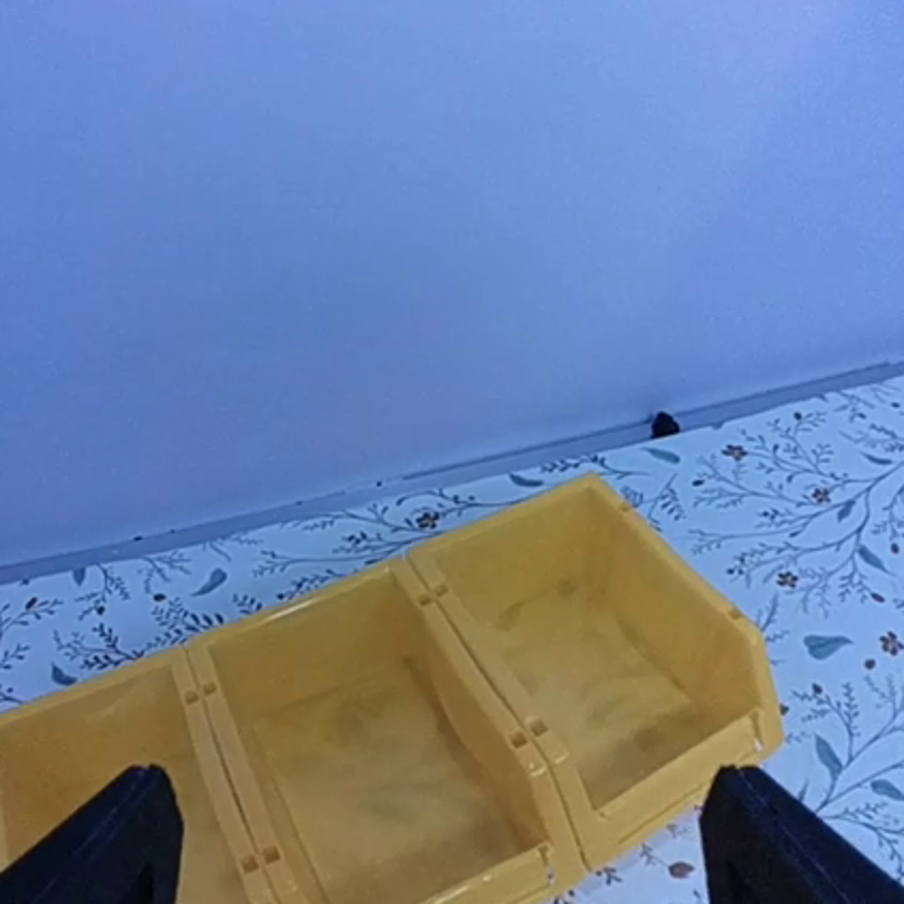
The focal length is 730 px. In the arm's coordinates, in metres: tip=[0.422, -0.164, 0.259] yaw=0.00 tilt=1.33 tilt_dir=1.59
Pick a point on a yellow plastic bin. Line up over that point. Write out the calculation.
Yellow plastic bin: pixel (633, 675)
Going straight down, the gripper lands: below the picture
Offset right in the picture: about 0.093 m
Offset up in the picture: about 0.175 m
Picture right, in the arm's axes = (cos(yaw), sin(yaw)) = (cos(0.00), sin(0.00)) = (1.000, 0.000)
Picture up, in the arm's axes = (-sin(yaw), cos(yaw)) = (0.000, 1.000)
Move = offset right * picture right + offset up * picture up = 0.093 * (1.000, 0.000) + 0.175 * (0.000, 1.000) = (0.093, 0.175) m
Goal = tip + move = (0.422, -0.164) + (0.093, 0.175) = (0.515, 0.011) m
Length of the move = sqrt(0.093^2 + 0.175^2) = 0.198 m
Lined up already (within 0.02 m)? 0.198 >= 0.02, so no
